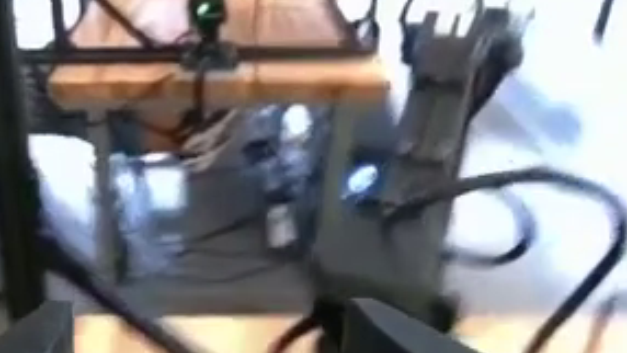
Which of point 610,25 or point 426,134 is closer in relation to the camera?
point 426,134

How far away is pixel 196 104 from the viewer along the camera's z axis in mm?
1610

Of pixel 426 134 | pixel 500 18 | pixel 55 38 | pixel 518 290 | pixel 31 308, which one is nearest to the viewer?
pixel 426 134

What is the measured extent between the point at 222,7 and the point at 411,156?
131.1cm

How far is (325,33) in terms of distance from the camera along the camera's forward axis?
1.85 metres

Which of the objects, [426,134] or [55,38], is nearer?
[426,134]

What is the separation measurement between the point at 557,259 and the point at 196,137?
130.3 cm

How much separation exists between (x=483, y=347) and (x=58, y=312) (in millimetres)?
822

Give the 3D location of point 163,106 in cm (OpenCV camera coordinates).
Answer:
(-34.5, -16.1, 161.7)

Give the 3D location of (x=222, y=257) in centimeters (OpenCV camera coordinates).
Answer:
(-31.5, 27.6, 243.4)

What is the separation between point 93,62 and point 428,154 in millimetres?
1371

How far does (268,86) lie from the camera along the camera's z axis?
1.62m

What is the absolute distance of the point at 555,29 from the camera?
478.9 cm

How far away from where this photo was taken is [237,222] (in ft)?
8.61

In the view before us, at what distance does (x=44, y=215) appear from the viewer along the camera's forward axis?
1.896 feet

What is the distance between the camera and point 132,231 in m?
2.52

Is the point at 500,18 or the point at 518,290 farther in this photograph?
the point at 518,290

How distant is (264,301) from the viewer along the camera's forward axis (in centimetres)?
223.3

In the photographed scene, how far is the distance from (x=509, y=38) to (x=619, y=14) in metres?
4.53

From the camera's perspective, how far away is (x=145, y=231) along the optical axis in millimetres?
2530

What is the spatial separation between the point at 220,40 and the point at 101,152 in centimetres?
40.7

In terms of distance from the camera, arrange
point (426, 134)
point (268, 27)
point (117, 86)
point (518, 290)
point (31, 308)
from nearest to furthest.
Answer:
point (426, 134), point (31, 308), point (117, 86), point (268, 27), point (518, 290)

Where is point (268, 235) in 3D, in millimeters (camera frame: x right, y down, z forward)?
(-167, 210, 2563)
